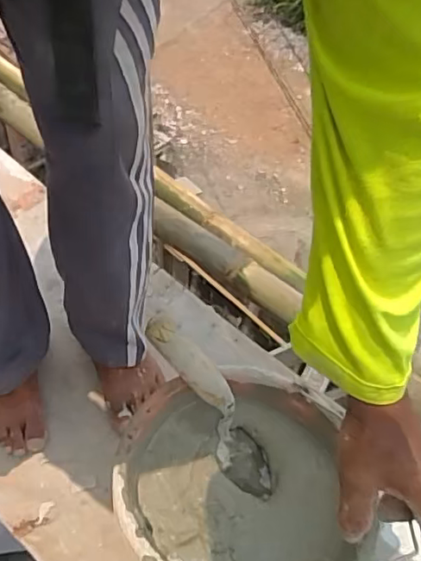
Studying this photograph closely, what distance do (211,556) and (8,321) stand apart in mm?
362

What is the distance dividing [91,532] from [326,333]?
481mm

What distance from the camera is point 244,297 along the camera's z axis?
100.2cm

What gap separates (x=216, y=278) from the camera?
102.8cm

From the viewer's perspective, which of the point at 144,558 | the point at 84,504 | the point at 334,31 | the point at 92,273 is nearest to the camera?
the point at 334,31

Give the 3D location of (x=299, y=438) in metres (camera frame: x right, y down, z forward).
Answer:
(0.094, 0.167, 0.598)

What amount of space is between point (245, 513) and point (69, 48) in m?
0.447

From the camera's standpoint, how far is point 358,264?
0.338 metres

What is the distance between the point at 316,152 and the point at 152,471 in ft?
1.260

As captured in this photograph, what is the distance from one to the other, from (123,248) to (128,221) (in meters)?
0.040

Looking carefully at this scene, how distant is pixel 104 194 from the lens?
54.4 cm

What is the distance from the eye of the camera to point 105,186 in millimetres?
535

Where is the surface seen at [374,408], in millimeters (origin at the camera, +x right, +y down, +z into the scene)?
(118, 92, 407)

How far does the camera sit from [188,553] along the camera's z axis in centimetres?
53.4

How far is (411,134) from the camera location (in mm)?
283

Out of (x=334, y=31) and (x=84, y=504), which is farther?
(x=84, y=504)

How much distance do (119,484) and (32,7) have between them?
410 millimetres

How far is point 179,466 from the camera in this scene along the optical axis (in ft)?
1.909

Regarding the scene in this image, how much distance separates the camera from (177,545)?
53.8 cm

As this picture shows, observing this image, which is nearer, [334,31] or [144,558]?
[334,31]

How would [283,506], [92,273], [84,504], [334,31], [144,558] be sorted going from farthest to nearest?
1. [84,504]
2. [92,273]
3. [283,506]
4. [144,558]
5. [334,31]

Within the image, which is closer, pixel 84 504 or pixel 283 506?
pixel 283 506

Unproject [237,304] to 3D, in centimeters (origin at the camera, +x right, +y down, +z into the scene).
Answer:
(4.8, 4.3, 100.5)
